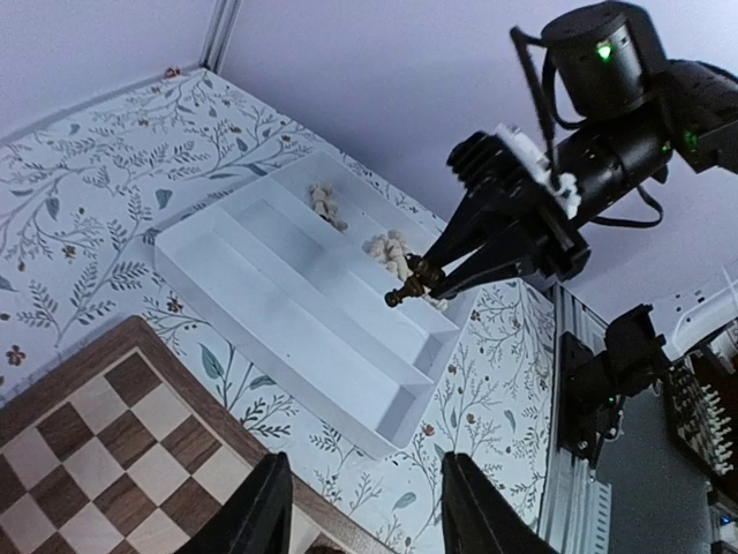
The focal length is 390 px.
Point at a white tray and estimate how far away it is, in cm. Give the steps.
Location: (288, 287)
Edge pixels: (220, 202), (439, 378)
Size in the image = √((439 - 220)² + (378 - 202)²) = 281 px
Real size ≈ 26.7 cm
Depth = focal length · real size / size in the image = 390 · 26.7 / 281 = 37.1 cm
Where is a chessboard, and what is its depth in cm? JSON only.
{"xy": [121, 455], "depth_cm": 19.4}
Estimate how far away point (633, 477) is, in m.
0.42
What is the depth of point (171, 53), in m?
0.52
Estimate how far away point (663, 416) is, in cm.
54.8
